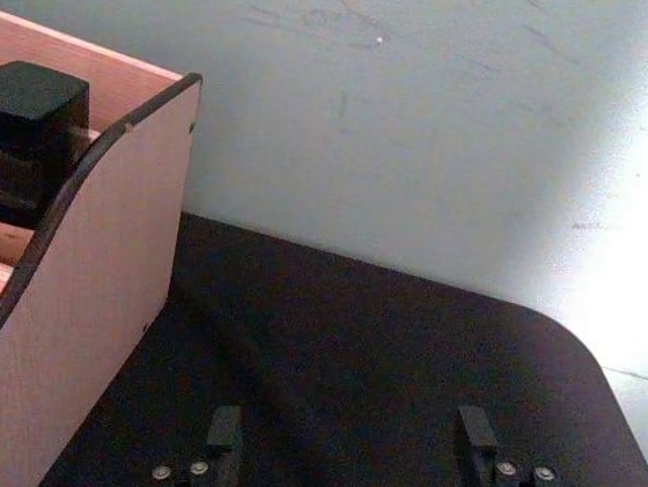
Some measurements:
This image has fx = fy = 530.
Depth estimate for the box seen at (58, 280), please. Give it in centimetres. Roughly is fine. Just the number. 17
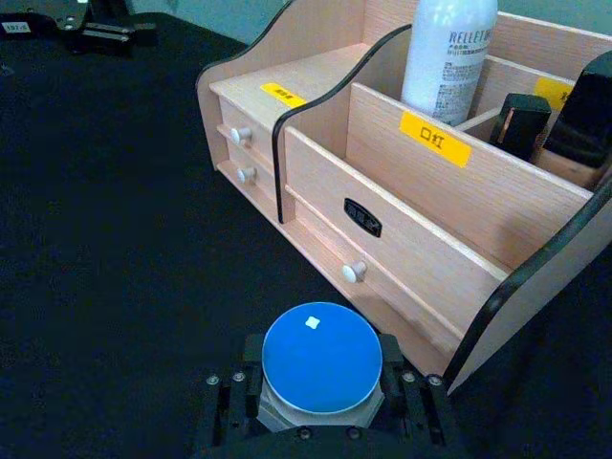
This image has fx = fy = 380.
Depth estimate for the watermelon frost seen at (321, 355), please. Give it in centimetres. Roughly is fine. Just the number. 15
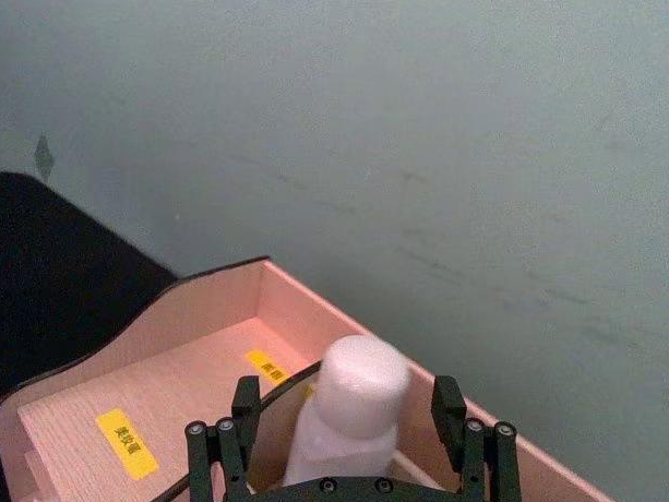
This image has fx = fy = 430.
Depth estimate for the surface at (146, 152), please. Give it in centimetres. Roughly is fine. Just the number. 52
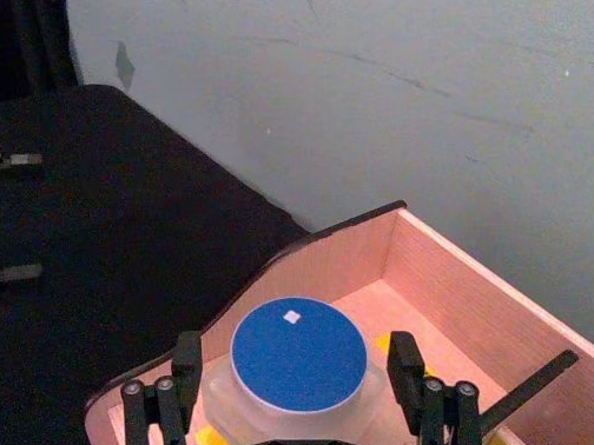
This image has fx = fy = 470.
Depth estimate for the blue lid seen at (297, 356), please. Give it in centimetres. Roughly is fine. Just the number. 17
